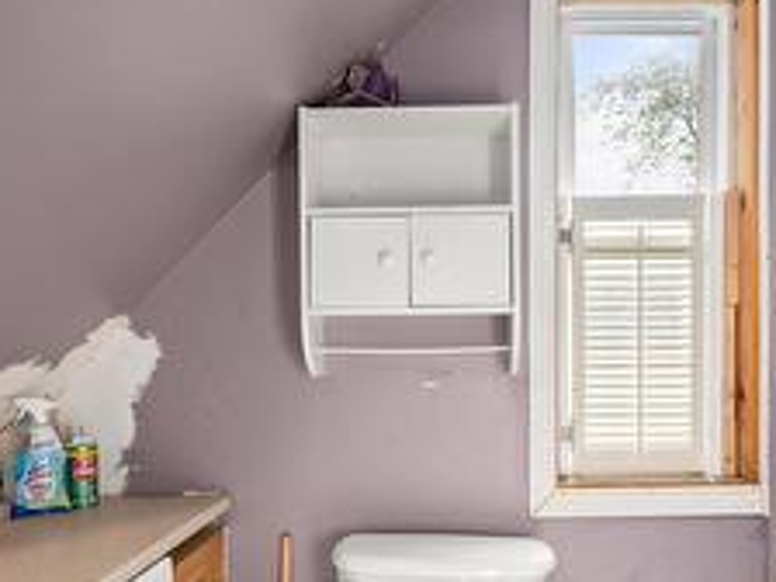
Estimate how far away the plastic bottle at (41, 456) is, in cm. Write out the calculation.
Opposite edges: (31, 397), (39, 514)
Real span ≈ 25.5 cm
Span in the image = √((39 - 31)² + (514 - 397)²) = 117 px
Focal length ≈ 750 px
Depth = focal length × real span / span in the image = 750 × 25.5 / 117 = 163.5 cm
